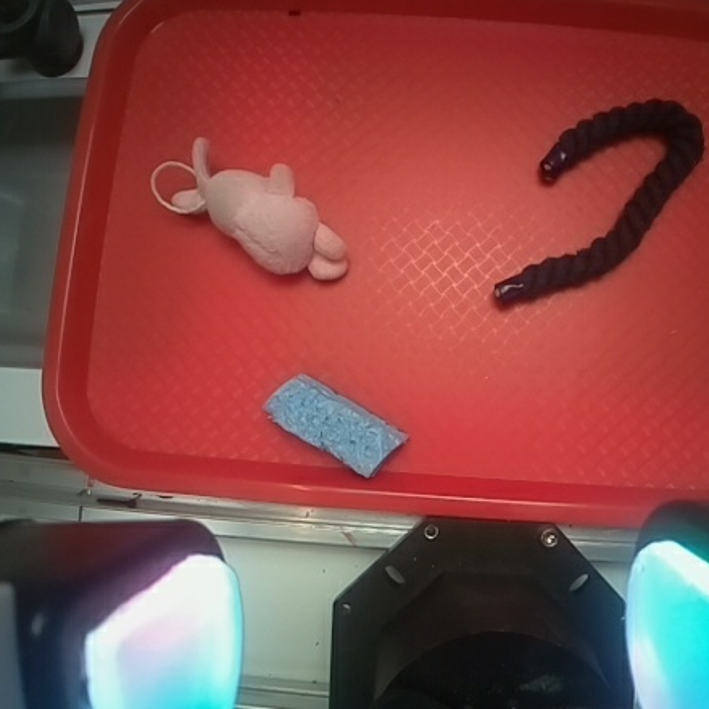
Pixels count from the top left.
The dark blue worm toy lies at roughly 0.293m from the camera.
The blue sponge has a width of 0.029m.
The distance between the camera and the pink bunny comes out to 0.267m.
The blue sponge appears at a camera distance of 0.276m.
